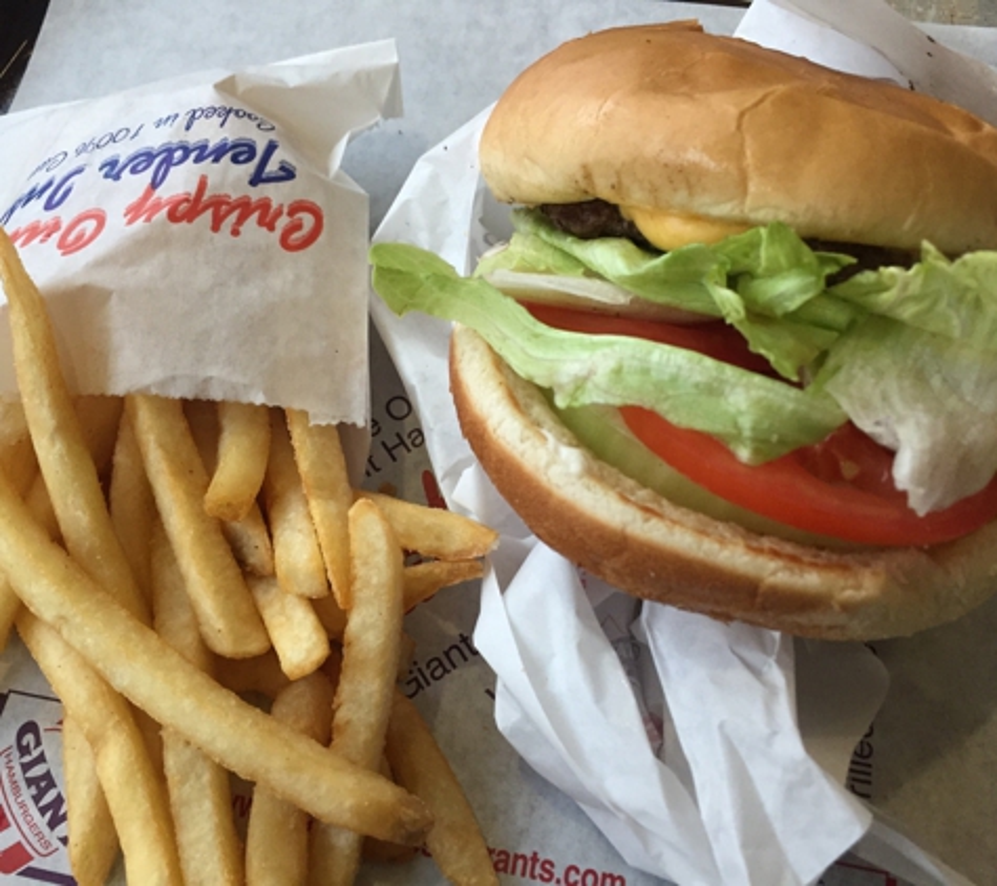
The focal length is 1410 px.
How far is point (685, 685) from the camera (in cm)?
29.0
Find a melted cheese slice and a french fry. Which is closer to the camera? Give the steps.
Melted cheese slice: at (679, 227), depth ≈ 25.5 cm
French fry: at (196, 530), depth ≈ 29.6 cm
Depths: 25.5 < 29.6
Closer: melted cheese slice
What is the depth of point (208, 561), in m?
0.29
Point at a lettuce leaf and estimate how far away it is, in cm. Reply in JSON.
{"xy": [613, 362], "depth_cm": 25.3}
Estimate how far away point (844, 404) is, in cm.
24.4
